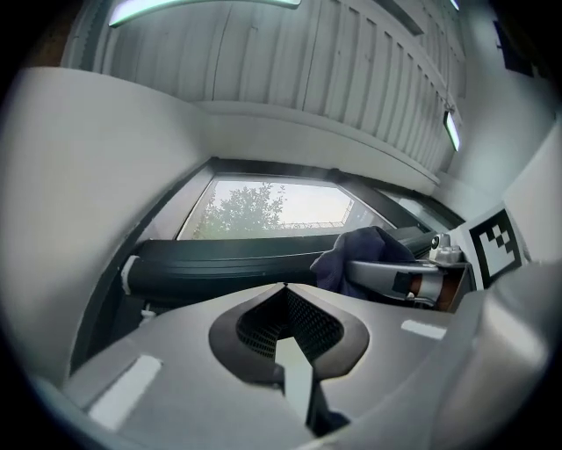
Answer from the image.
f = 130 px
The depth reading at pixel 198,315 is 2.2 in.
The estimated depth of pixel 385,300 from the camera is 4.5 in.
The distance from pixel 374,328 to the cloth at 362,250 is 4.4 in.
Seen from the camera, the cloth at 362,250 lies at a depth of 5.7 in.
